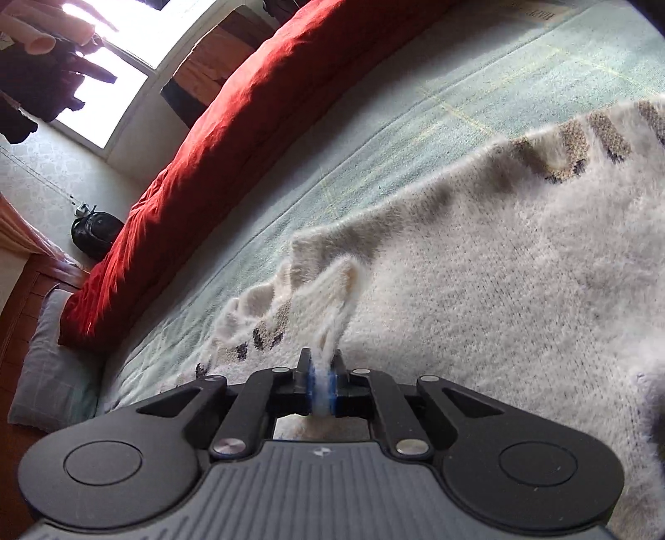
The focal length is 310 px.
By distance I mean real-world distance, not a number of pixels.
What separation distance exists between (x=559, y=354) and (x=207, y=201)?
58.1 cm

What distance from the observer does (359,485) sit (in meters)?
0.047

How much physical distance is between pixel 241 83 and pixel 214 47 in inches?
38.27

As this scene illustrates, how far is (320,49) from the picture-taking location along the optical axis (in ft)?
1.260

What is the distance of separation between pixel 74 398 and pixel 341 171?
117.3cm

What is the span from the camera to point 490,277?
143 mm

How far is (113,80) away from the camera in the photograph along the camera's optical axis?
1359 millimetres

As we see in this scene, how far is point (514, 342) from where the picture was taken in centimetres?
12.1

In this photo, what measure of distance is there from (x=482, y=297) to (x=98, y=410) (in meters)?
1.181

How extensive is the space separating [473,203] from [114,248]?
122.3cm

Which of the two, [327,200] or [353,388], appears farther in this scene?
[327,200]

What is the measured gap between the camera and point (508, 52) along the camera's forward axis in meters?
0.220

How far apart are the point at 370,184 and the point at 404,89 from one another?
157mm

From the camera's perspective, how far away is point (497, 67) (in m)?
0.223

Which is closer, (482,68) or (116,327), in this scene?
(482,68)

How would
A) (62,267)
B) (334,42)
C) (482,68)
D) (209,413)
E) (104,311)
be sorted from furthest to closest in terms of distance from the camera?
(62,267)
(104,311)
(334,42)
(482,68)
(209,413)

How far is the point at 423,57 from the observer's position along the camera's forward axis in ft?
1.068

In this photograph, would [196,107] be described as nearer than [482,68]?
No

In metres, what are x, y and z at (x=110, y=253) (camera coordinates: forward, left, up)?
(1.025, 0.844, 0.130)

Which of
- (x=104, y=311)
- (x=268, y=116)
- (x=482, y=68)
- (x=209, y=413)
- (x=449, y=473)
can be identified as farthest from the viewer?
(x=104, y=311)

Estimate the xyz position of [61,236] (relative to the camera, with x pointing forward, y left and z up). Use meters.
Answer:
(1.349, 1.560, 0.297)

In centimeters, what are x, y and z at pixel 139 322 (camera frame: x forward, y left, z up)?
(71.2, 48.2, -9.7)

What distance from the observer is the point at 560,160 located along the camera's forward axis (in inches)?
5.22
